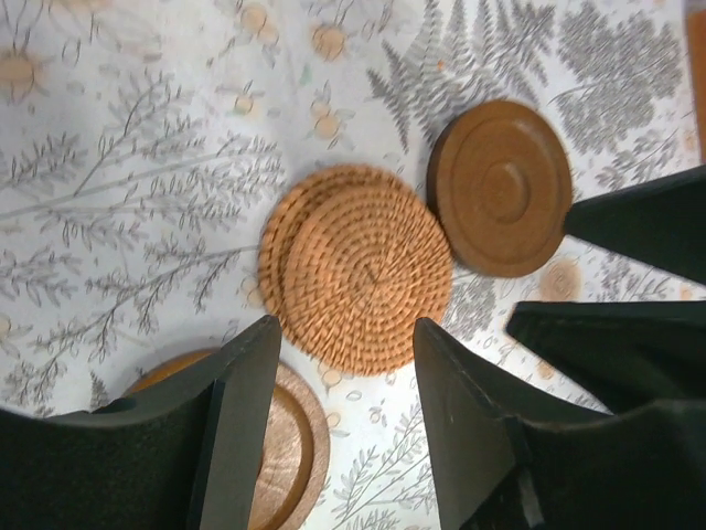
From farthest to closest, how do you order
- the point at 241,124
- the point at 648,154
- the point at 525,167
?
the point at 648,154 > the point at 525,167 > the point at 241,124

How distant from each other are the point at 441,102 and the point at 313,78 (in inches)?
3.13

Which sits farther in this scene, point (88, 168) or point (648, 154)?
point (648, 154)

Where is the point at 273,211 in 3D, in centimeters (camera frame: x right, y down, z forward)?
(-4.1, -3.0, 21.3)

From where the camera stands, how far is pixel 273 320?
14.3 cm

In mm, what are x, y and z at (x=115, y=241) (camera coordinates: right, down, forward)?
(-105, -13, 185)

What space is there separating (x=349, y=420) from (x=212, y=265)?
0.112 m

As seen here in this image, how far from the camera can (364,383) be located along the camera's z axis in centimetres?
24.0

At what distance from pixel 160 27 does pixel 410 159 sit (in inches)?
5.46

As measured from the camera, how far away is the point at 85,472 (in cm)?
4.9

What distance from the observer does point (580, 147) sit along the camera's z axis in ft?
0.998

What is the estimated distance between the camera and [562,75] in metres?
0.293

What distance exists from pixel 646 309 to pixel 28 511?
0.378 feet

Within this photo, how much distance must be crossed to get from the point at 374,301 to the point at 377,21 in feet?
0.500

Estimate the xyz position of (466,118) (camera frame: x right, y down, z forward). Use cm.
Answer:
(6.3, -8.8, 24.7)

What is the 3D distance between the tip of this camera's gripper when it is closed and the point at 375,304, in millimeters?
78

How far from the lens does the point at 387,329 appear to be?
0.232 m

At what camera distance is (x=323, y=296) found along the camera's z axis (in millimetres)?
213

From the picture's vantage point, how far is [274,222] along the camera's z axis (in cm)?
20.9

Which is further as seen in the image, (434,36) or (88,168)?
(434,36)

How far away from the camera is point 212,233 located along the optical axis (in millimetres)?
202

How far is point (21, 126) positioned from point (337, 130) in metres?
0.137

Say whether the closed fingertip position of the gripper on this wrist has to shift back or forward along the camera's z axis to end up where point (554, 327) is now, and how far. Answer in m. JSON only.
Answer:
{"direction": "back", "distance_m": 0.035}

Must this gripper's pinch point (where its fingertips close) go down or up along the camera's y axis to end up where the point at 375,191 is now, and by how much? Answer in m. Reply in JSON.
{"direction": "up", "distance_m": 0.060}

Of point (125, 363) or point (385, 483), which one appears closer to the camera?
point (125, 363)

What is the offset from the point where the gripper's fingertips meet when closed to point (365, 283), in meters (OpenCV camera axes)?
(0.009, -0.012, 0.074)

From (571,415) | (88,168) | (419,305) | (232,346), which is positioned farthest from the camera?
(419,305)
